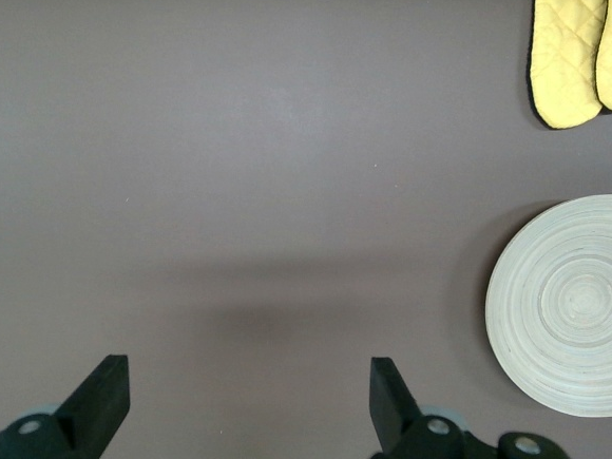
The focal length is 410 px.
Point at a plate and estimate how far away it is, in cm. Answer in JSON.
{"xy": [550, 290], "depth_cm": 54.5}
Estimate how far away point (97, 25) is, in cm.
54.3
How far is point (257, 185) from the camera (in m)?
0.555
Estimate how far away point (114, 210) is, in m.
0.563
